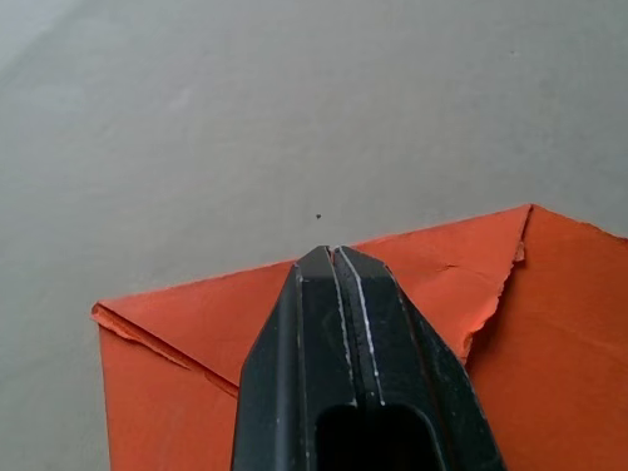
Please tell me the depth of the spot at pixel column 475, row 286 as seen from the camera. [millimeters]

105 mm, roughly.

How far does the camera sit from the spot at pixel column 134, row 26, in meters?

Roughly 0.140 m.

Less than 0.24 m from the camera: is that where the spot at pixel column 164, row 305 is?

Yes.

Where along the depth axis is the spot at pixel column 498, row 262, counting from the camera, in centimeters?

Around 10.9 cm.

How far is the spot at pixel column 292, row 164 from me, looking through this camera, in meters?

Somewhere near 0.123 m.

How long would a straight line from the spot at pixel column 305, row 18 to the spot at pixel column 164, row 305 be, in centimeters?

Roughly 9.8 cm.

